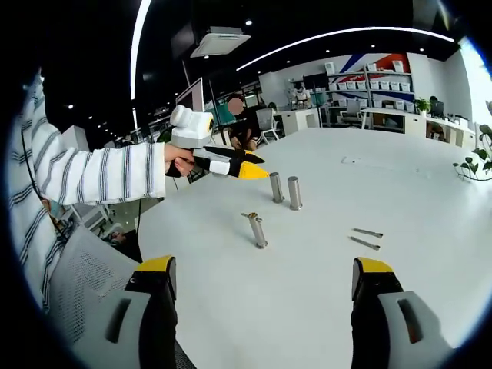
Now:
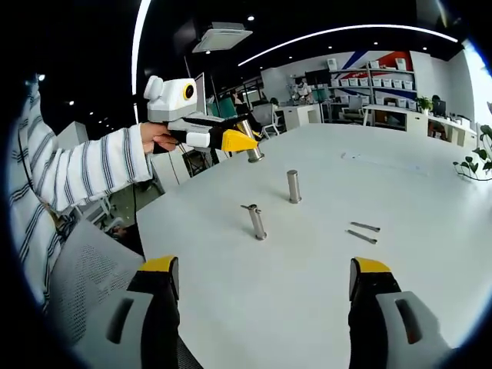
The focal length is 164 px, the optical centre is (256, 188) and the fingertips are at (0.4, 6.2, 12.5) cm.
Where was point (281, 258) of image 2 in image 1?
[283, 266]
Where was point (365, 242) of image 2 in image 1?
[367, 248]
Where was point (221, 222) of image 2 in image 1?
[221, 230]
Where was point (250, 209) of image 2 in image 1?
[250, 217]
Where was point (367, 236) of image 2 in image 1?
[370, 242]
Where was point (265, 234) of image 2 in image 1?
[266, 243]
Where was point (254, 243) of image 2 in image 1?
[254, 251]
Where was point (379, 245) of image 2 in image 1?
[381, 251]
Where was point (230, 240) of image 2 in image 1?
[230, 247]
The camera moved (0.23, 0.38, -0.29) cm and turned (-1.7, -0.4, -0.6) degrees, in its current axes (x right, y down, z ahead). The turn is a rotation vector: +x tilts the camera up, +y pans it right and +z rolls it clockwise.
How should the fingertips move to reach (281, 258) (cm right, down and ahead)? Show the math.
Same point in image 1: (283, 266)
Lens distortion: small
With the camera's turn undone = (283, 266) rotated by (1.7, 0.4, 0.6) degrees = (283, 260)
Disparity in x = 283 − 281 = 2 px, too small to triangulate
Estimated depth ≈ 21.5 cm
Right of the camera ≈ 3.6 cm
Down from the camera ≈ 10.0 cm
From the fingertips = (right, down, depth) − fingertips = (3.6, 10.0, 21.5) − (0.4, 6.2, 12.5) = (3.2, 3.8, 9.0) cm
Between the fingers? no
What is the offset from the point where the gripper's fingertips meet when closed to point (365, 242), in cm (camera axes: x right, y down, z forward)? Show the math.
Same point in image 1: (367, 248)
Lens distortion: too large to triangulate
Estimated depth ≈ 19.2 cm
Right of the camera ≈ 16.0 cm
Down from the camera ≈ 8.1 cm
From the fingertips = (right, down, depth) − fingertips = (16.0, 8.1, 19.2) − (0.4, 6.2, 12.5) = (15.6, 1.9, 6.7) cm
Between the fingers? no
